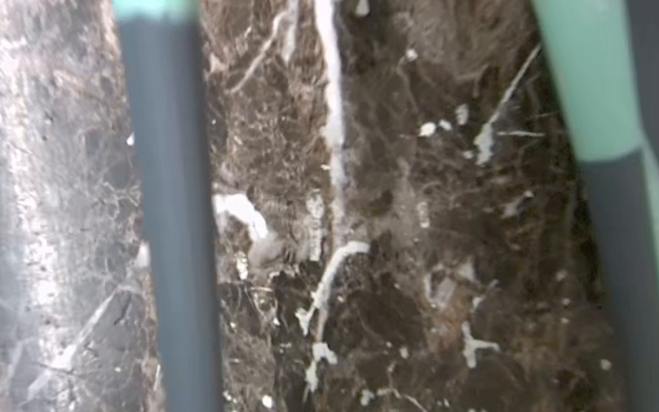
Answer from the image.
Q: Estimate how far from the lens the spot at (75, 48) is. Use millimeters. Just the number.
A: 145
Q: Estimate how far from the lens the dark grey skimmer located at (171, 235) is. Use millimeters. Just the number.
A: 56
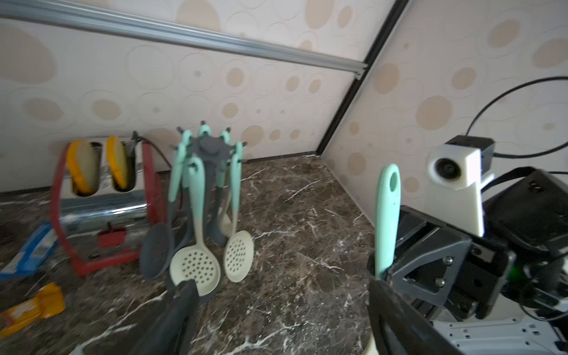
Q: Estimate how far from the lens the spot at (348, 277) is. Use millimeters. Just the number.
A: 661
Q: Estimate how far from the lens the spot at (448, 323) is. Use millimeters. Just the number.
A: 460
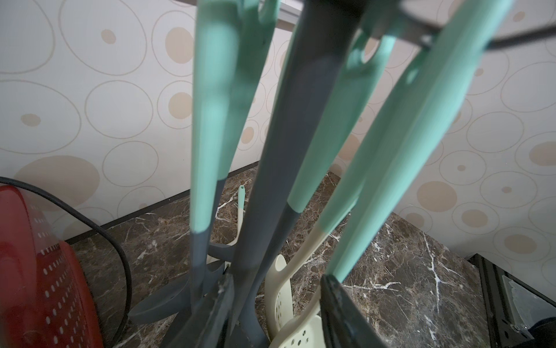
Q: Estimate how far from the lens the spot at (88, 142) is. Use millimeters. Just the number.
A: 344
Q: Estimate how far from the lens the spot at (417, 204) is. Use millimeters. Just the number.
A: 697
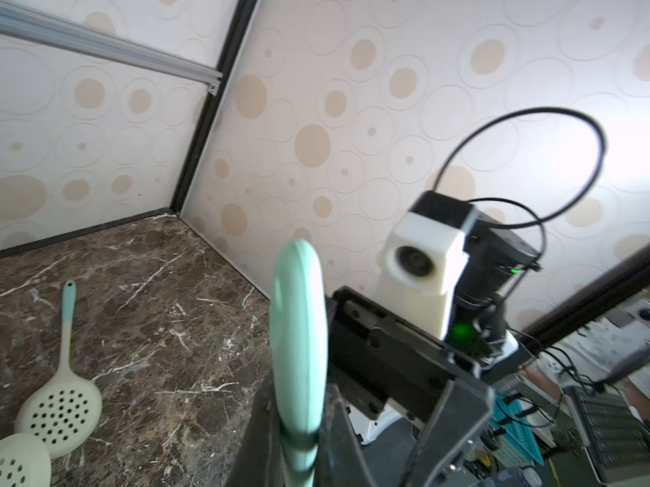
Q: Estimate how far from the lens the spare cream skimmer located at (58, 405) is. Use millimeters. Just the number.
A: 376
Q: Estimate how far from the lens the spot at (45, 319) is. Use millimeters. Just the number.
A: 464
